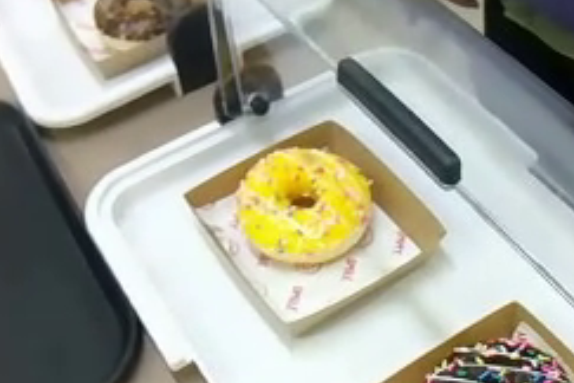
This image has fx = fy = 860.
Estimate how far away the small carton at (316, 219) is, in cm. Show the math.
True size ~ 13.0 cm
Edges: (235, 271), (392, 173)
Size in pixels = sqrt((392 - 235)**2 + (271 - 173)**2) = 185 px
Depth = focal length * true size / size in pixels = 860 * 13.0 / 185 = 60.4 cm
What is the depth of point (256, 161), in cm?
61.8
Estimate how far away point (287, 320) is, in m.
0.533
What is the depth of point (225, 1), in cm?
56.1
